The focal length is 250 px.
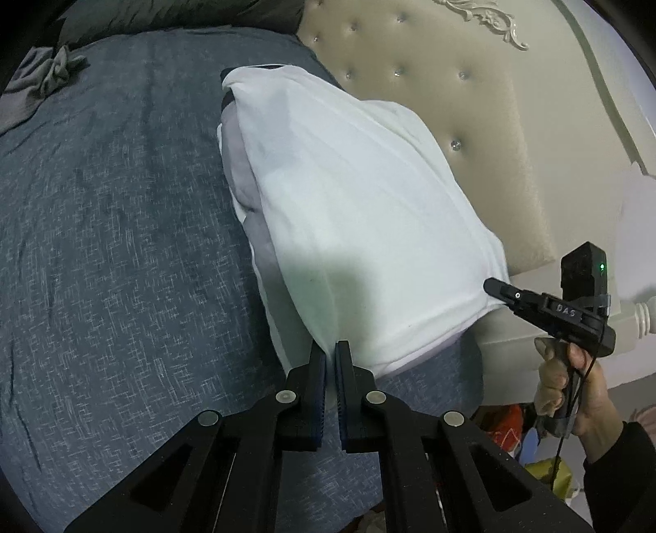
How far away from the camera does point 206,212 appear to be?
26.9 centimetres

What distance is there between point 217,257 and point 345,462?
0.953ft

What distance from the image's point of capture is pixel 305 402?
7.3 cm

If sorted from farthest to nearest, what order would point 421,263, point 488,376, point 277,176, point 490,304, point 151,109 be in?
point 488,376 > point 151,109 > point 490,304 > point 421,263 > point 277,176

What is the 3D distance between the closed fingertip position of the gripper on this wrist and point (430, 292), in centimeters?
7.9

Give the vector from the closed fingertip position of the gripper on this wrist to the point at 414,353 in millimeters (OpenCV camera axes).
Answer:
(50, 10, 9)

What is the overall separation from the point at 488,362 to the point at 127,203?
0.672 metres

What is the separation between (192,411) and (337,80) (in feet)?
2.228

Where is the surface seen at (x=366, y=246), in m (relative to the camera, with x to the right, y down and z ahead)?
(0.020, -0.018, 0.142)

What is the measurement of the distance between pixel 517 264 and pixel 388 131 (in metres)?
0.328

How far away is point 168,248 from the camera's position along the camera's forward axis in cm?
23.6

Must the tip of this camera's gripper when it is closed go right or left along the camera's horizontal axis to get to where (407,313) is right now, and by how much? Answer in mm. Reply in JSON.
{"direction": "right", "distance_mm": 46}

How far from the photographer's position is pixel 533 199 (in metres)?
0.292

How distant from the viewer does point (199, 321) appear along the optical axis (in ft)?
0.767

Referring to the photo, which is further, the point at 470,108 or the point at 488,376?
the point at 488,376

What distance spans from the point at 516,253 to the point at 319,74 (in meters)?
0.569

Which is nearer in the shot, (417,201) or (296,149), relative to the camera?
(296,149)

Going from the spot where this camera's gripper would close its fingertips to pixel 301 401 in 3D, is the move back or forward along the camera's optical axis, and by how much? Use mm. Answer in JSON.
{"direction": "back", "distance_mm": 58}

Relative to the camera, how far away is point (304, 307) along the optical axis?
11.7 cm

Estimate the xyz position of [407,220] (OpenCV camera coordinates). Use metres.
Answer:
(0.054, -0.040, 0.170)

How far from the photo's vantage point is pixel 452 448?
0.159ft

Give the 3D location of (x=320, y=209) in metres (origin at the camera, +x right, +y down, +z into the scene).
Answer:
(-0.006, -0.037, 0.136)

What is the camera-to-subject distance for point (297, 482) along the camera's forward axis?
0.219 meters

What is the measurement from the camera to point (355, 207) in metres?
0.148

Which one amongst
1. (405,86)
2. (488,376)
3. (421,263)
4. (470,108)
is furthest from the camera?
(488,376)

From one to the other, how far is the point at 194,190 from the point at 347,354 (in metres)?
0.279
